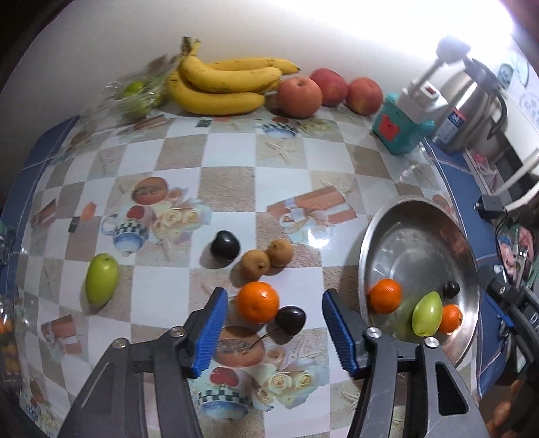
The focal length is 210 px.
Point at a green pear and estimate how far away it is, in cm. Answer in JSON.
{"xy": [103, 270], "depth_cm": 15.0}
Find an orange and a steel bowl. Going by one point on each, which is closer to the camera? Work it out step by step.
Orange: pixel (257, 300), depth ≈ 15.8 cm
Steel bowl: pixel (412, 244), depth ≈ 23.0 cm
Depths: 15.8 < 23.0
Closer: orange
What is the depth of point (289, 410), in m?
0.15
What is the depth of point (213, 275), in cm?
19.2
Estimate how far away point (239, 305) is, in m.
0.16
